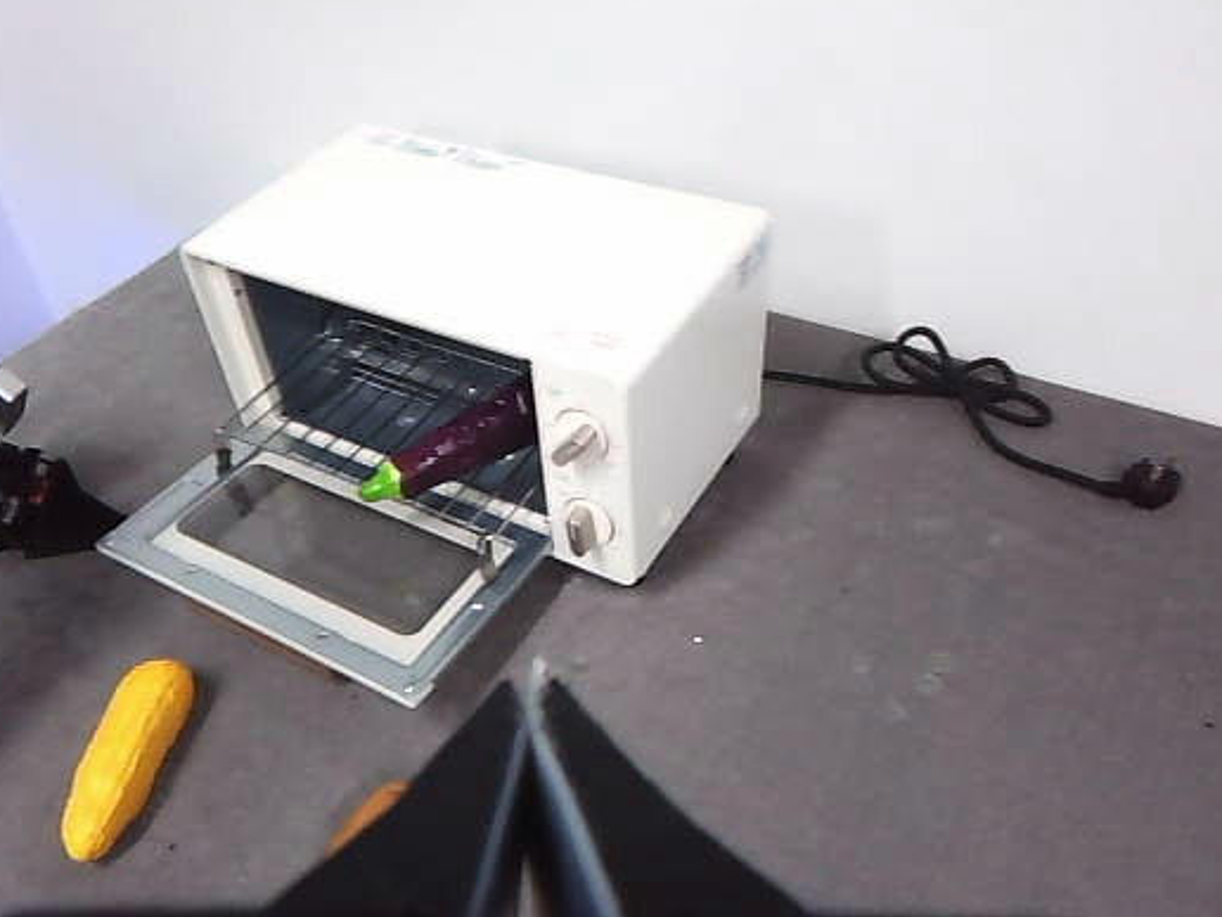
[request] Point to the oven, then give the depth in inches.
[reply] (491, 242), 27.9 inches
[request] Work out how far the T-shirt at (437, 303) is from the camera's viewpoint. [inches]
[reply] Not in view
[request] Find the dark grey table and give the pixel.
[reply] (894, 645)
